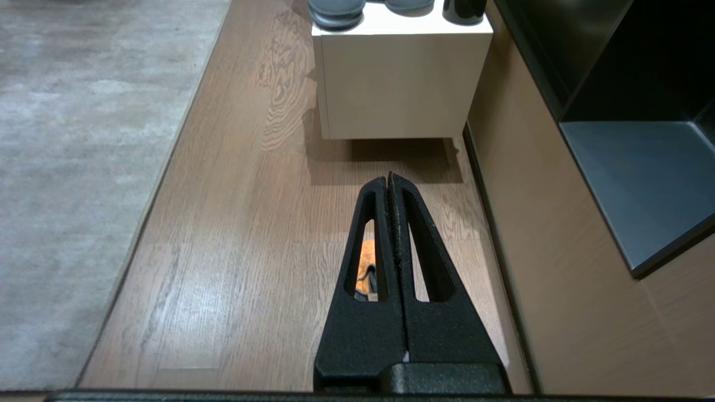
> how much further is the spot at pixel (x=256, y=48) than the spot at pixel (x=556, y=108) from the cam
81.0 centimetres behind.
> How far does the camera sit from the spot at pixel (x=51, y=179)?
101.2 centimetres.
> Any idea how far the spot at pixel (x=163, y=22) is from the spot at pixel (x=256, y=48)?
About 47.6 centimetres, straight-line.
> Tell me by how much the spot at pixel (x=163, y=22) is farther from the camera than the spot at pixel (x=19, y=298).
I'd say 72.8 centimetres.
> Give me the depth of the spot at pixel (x=114, y=29).
I'd estimate 149.2 centimetres.
> The spot at pixel (x=351, y=137) is how far from the camera?
95.7 centimetres from the camera.
